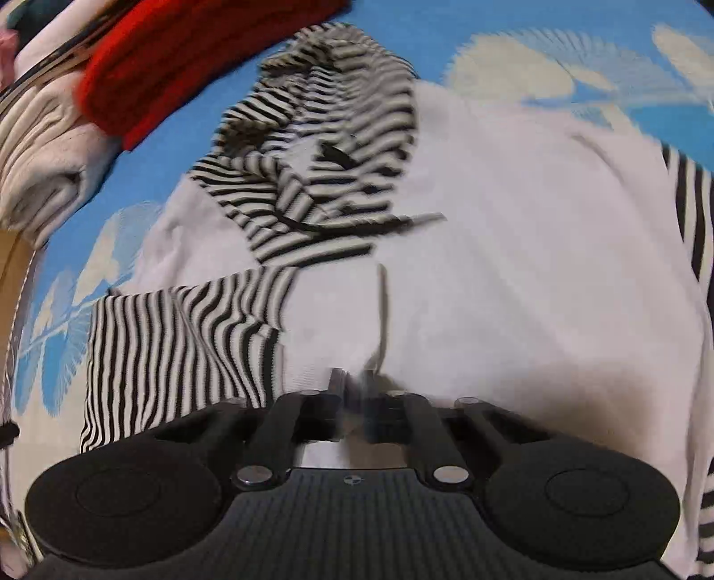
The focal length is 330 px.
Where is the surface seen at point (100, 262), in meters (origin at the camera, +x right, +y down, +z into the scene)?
(-0.387, -0.059, 0.398)

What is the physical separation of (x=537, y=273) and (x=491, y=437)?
0.389 feet

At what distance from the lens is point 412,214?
20.2 centimetres

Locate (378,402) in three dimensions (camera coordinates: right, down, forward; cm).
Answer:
(0.7, 3.0, 9.8)

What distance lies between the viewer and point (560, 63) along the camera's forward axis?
209 millimetres

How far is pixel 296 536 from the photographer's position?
0.042 m

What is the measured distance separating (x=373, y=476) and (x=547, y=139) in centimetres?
22.1

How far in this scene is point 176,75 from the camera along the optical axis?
462mm

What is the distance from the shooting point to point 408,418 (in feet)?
0.271

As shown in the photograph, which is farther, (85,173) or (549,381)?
(85,173)

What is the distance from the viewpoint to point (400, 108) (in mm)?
226

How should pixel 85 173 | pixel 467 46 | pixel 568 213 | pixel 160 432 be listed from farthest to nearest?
pixel 85 173 → pixel 467 46 → pixel 568 213 → pixel 160 432

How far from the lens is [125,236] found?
385 mm

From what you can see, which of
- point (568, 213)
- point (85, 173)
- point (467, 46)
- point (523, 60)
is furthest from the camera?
point (85, 173)

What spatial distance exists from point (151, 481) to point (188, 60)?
0.676 metres

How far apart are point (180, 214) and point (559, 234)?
0.309 meters

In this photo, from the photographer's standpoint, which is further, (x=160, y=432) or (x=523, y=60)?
(x=523, y=60)

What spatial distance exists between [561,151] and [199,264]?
0.953 feet

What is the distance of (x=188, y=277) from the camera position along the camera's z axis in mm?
265

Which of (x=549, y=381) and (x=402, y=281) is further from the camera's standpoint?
(x=402, y=281)

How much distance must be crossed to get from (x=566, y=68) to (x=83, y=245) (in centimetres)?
78.2

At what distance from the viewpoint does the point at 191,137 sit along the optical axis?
1.391 feet

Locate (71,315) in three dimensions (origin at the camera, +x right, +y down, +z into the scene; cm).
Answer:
(-44.9, 2.2, 38.9)
